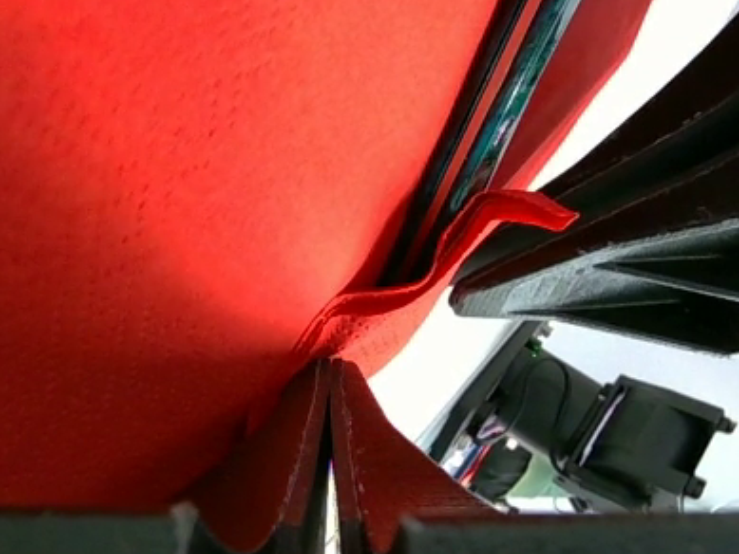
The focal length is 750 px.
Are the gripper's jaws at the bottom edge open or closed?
Closed, or nearly so

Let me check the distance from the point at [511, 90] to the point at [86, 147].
9.2 cm.

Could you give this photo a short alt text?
A close-up from a robot's wrist camera shows red fabric-like material, with black robot parts at the right.

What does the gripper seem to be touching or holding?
Red fabric-like material

